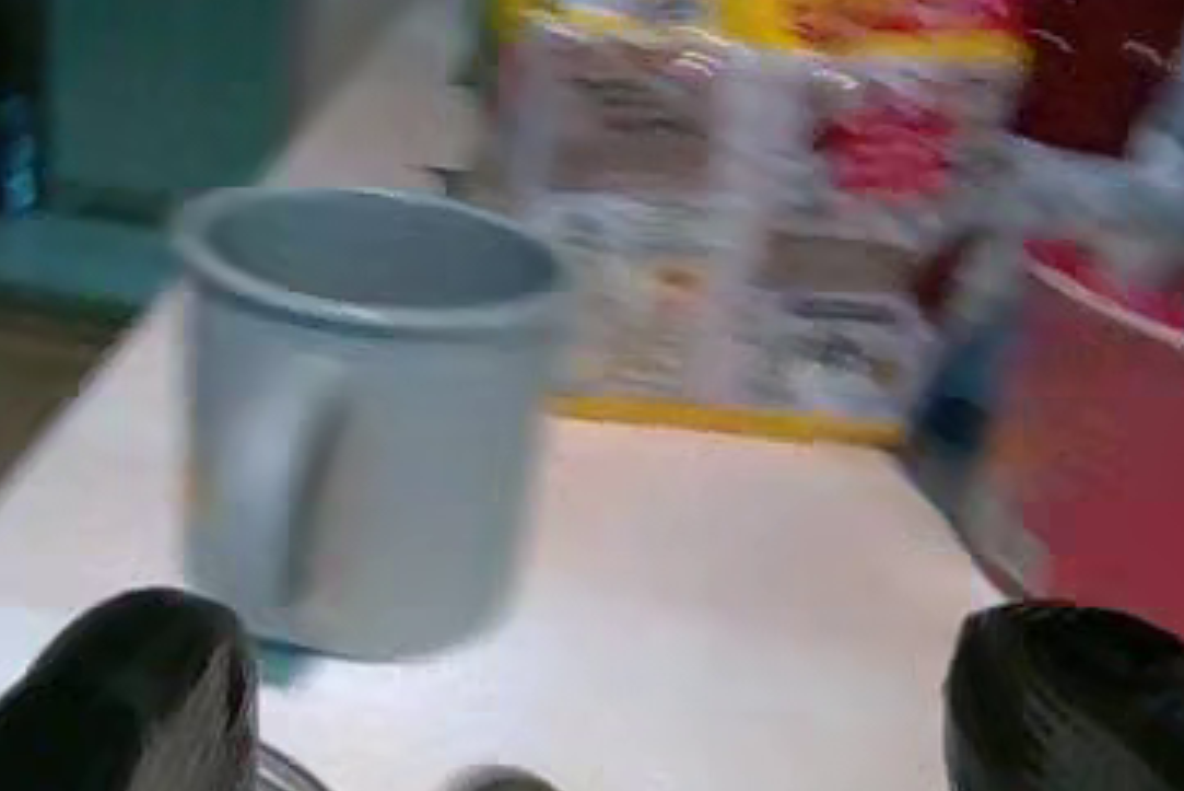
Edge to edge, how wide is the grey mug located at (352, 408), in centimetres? 7 centimetres
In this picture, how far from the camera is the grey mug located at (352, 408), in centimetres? 24 centimetres
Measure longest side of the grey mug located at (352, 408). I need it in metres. 0.11 metres
